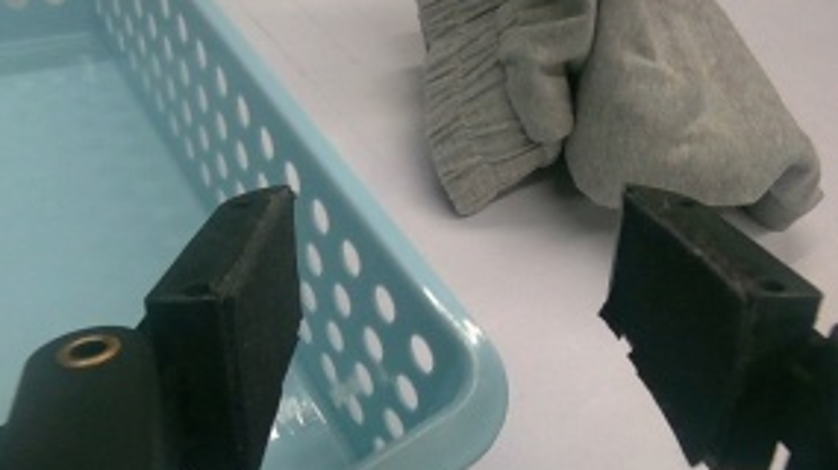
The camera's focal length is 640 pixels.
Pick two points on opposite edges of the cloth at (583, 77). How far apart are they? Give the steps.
True size ~ 13.7 cm
Edges: (424, 77), (768, 77)
Apparent size = 768 - 424 = 344 px
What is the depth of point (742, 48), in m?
0.252
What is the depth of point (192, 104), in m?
0.212
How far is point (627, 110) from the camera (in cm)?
22.7
